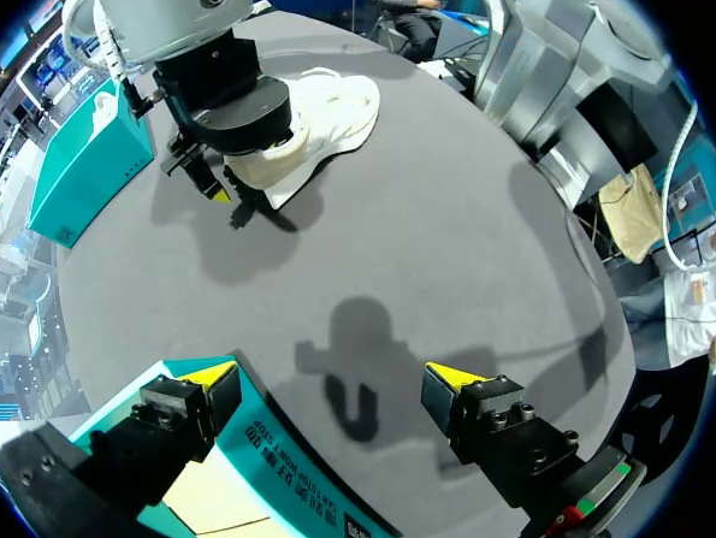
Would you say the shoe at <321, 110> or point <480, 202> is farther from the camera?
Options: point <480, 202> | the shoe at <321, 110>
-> point <480, 202>
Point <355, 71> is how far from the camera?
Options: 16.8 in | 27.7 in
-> 16.8 in
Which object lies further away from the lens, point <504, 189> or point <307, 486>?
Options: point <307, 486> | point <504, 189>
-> point <504, 189>
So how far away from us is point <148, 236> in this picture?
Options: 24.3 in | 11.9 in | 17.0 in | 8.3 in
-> 11.9 in
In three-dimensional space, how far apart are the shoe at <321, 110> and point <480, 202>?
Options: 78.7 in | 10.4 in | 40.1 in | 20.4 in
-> 10.4 in
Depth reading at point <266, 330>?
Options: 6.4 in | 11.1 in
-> 11.1 in
